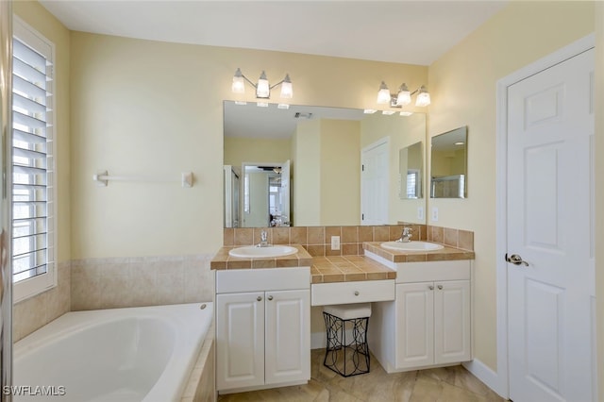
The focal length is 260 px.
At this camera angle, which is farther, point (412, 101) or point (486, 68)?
point (412, 101)

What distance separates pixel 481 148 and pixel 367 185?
0.87 m

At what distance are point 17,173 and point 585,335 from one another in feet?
9.88

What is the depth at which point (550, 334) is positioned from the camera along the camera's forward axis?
1401mm

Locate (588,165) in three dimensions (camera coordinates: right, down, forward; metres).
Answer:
(1.34, -0.17, 1.22)

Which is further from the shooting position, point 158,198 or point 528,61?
point 158,198

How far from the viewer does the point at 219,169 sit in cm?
205

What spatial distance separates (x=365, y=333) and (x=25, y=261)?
2315mm

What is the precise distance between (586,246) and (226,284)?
1.88 meters

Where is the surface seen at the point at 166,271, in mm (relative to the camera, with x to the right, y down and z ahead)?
(-1026, 533, 1972)

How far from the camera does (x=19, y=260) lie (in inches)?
58.1

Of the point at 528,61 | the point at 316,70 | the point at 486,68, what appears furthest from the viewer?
the point at 316,70

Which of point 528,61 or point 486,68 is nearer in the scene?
point 528,61

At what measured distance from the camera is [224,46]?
204 cm

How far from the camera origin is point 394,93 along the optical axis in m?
2.30

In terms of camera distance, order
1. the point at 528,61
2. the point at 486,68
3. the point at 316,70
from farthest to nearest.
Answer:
the point at 316,70, the point at 486,68, the point at 528,61

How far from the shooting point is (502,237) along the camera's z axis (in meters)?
1.66

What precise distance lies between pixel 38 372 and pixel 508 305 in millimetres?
2691

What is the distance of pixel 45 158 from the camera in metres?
1.63

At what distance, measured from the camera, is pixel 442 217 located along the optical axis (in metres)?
2.20

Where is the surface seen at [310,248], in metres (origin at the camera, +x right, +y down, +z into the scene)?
(0.07, 0.40, 2.21)

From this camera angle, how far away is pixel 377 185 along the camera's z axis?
2328 millimetres

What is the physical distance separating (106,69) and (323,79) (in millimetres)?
1632
